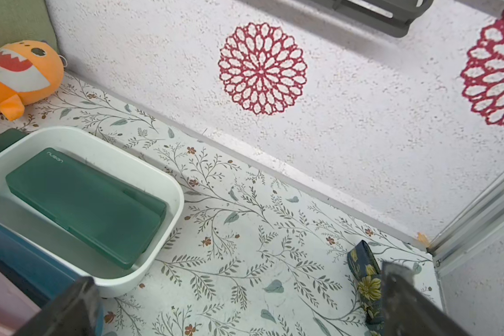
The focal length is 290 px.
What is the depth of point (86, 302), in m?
0.090
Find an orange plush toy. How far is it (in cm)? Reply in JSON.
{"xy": [22, 72], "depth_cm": 49.9}
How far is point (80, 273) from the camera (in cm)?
31.4
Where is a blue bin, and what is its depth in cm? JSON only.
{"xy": [42, 278], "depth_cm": 33.4}
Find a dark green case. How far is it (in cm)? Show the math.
Pixel: (69, 191)
Opposite edges: (28, 160), (149, 241)
Size in pixels = √((149 − 28)² + (241 − 160)²) = 146 px
True size ≈ 20.5 cm
Depth = focal length × true size / size in pixels = 290 × 20.5 / 146 = 40.7 cm
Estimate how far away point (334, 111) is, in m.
0.546
